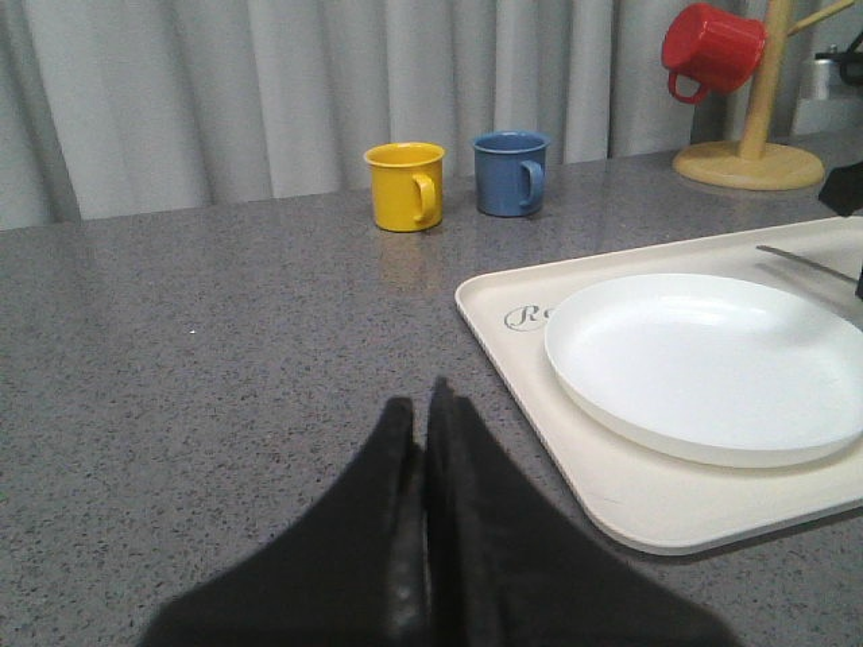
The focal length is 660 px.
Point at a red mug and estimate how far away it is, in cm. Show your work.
Pixel: (715, 46)
Edge pixels: (663, 42), (753, 72)
Apparent span = √((753 − 663)² + (72 − 42)²) = 95 px
Real span ≈ 9.5 cm
Depth = focal length × real span / apparent span = 660 × 9.5 / 95 = 66.0 cm
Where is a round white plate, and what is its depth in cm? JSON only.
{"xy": [708, 370], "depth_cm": 40.1}
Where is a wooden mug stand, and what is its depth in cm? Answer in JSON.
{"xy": [757, 165], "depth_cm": 72.3}
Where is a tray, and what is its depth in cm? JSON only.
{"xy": [661, 504], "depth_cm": 31.0}
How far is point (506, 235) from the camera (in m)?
0.619
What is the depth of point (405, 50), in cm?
70.1
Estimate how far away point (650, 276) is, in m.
0.474
